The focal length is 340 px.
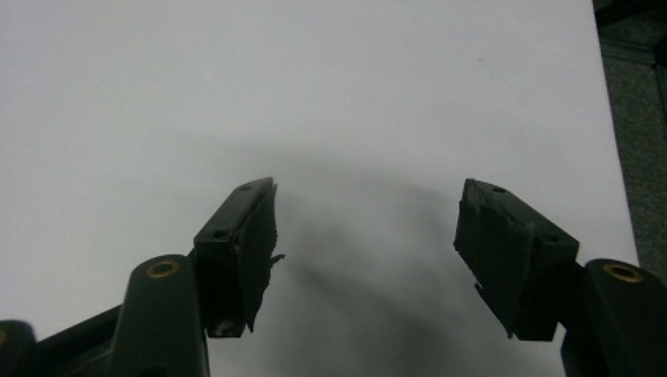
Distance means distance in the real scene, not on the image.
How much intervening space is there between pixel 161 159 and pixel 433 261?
0.11 meters

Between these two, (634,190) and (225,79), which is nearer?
(225,79)

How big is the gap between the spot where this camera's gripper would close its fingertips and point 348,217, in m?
0.02

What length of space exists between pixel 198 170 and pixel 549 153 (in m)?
0.14

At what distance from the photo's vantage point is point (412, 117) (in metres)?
0.15

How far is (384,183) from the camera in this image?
0.14 meters

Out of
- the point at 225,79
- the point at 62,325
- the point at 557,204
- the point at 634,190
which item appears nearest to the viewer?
the point at 62,325

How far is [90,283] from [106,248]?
0.01 meters

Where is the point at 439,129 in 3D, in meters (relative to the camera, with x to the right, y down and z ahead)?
(0.046, -0.025, 0.148)

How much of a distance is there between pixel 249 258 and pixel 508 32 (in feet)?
0.59

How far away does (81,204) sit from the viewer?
0.13m

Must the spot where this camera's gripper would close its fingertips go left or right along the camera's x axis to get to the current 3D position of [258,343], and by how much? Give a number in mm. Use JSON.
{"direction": "left", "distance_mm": 32}

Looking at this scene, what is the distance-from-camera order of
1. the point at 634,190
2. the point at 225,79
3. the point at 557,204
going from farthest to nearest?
the point at 634,190 > the point at 225,79 > the point at 557,204

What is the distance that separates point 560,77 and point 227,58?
0.16 m

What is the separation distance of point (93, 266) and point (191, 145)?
0.185 feet

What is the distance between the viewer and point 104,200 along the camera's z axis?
0.426 ft

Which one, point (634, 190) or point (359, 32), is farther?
point (634, 190)

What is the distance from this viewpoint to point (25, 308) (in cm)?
11.1

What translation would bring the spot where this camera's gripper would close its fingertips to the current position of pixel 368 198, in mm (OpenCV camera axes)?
(5, -2, 20)

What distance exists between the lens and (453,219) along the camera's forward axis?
129mm

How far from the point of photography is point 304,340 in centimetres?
10.9

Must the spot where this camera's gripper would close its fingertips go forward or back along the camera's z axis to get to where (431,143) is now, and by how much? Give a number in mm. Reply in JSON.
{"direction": "forward", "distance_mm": 32}

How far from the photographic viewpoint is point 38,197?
130 mm

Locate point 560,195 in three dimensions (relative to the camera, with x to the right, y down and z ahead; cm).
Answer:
(9.0, 0.3, 13.4)

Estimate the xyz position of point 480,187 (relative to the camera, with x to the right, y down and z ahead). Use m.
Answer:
(0.039, 0.000, 0.090)

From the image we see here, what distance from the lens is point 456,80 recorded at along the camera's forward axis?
0.529ft

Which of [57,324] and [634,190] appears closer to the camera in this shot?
[57,324]
